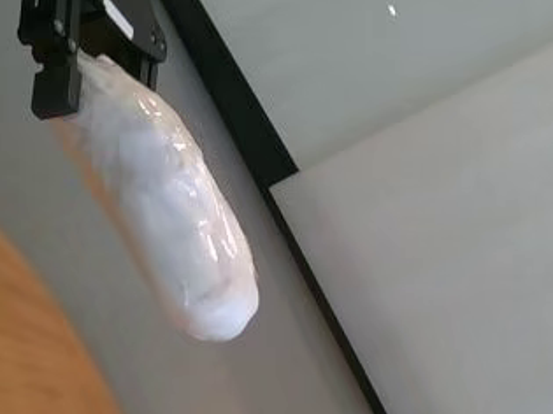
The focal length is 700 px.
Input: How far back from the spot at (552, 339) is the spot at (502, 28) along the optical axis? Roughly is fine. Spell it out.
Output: twenty-six centimetres
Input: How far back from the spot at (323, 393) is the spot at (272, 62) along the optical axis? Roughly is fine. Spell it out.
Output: thirty centimetres
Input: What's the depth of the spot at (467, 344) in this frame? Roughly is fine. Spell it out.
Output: sixty-nine centimetres
